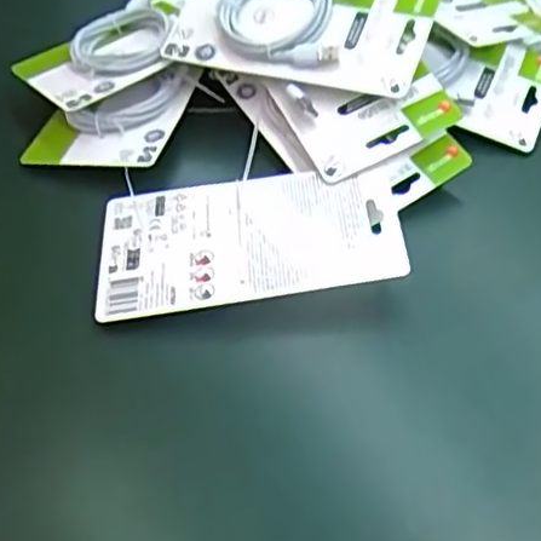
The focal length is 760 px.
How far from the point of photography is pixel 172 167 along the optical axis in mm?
513

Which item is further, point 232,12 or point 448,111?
point 232,12

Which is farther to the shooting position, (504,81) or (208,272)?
(504,81)

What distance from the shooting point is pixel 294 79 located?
19.72 inches

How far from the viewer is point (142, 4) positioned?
583 millimetres

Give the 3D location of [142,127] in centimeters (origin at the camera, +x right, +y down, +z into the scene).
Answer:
(-8.9, -10.0, 53.5)

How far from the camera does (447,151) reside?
1.582ft

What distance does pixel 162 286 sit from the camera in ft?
1.469

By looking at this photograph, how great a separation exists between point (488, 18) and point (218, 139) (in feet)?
0.693

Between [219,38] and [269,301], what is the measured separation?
20.5 centimetres

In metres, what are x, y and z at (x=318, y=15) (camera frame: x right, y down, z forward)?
(0.032, -0.167, 0.495)

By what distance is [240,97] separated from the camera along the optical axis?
0.541 metres

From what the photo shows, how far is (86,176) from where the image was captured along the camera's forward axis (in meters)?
0.533

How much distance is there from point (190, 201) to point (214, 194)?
1.6cm

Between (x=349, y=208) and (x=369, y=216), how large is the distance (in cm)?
1.4

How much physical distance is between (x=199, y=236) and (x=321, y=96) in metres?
0.122

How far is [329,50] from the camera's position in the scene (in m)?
0.483

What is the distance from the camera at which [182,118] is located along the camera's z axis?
21.50 inches

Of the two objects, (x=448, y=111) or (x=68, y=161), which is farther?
(x=68, y=161)

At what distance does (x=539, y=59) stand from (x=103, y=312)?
350 mm

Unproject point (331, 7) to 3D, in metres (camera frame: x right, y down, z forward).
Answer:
(0.040, -0.174, 0.499)
